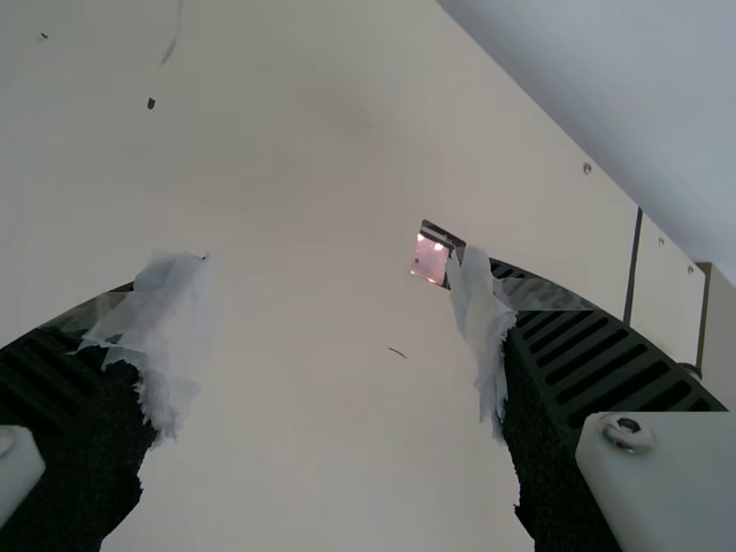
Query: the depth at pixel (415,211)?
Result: About 39.2 centimeters from the camera.
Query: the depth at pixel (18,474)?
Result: About 6.5 centimeters from the camera.
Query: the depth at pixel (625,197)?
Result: About 62.4 centimeters from the camera.
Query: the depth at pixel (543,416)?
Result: About 7.6 centimeters from the camera.
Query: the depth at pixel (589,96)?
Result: About 52.7 centimeters from the camera.
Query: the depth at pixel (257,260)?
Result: About 30.5 centimeters from the camera.
